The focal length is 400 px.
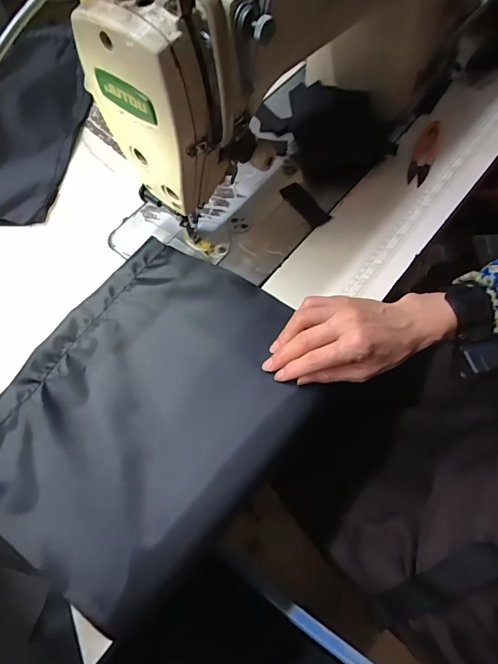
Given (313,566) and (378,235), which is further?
(313,566)

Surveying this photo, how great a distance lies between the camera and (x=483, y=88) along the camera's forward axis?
0.540 m

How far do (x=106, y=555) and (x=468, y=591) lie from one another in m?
0.338

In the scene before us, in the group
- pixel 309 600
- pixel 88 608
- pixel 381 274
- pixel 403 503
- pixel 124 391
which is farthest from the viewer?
pixel 309 600

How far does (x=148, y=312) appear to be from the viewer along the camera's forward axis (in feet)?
1.366

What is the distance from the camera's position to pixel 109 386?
387 millimetres

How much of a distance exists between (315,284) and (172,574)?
0.993ft

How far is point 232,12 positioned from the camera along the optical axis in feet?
0.809

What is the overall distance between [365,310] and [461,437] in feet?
0.873

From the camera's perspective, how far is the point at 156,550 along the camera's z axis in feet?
1.122

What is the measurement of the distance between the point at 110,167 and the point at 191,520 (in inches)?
16.49

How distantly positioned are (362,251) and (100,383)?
306mm

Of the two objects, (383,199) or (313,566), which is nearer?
(383,199)

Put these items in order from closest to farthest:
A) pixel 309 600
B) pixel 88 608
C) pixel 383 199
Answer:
pixel 88 608 < pixel 383 199 < pixel 309 600

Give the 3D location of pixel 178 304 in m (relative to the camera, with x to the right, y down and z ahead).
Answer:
(-0.073, -0.028, 0.416)

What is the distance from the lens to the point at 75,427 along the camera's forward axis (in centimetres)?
37.3

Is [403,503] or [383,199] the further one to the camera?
[403,503]

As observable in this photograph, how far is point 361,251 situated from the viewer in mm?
443

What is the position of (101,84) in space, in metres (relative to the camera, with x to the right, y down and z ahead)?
(-0.102, -0.172, 0.281)

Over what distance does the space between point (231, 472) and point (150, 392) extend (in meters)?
0.107

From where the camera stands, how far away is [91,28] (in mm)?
244

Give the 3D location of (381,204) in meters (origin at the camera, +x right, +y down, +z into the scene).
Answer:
(0.155, -0.148, 0.471)

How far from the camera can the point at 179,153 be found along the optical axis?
29.1 cm
